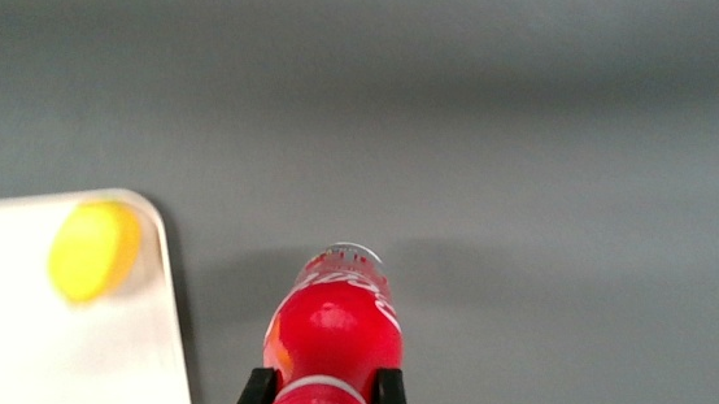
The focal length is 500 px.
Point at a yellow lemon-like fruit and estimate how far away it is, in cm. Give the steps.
Location: (95, 246)
Edge pixels: (70, 299), (118, 202)
Span in pixels = √((118 - 70)² + (299 - 202)²) = 108 px
Physical span ≈ 7.4 cm
Depth = focal length × physical span / span in pixels = 500 × 7.4 / 108 = 34.3 cm
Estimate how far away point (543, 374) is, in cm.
42.1
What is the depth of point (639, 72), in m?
0.390
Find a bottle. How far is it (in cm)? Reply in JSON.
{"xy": [335, 328], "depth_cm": 15.6}
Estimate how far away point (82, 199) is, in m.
0.387
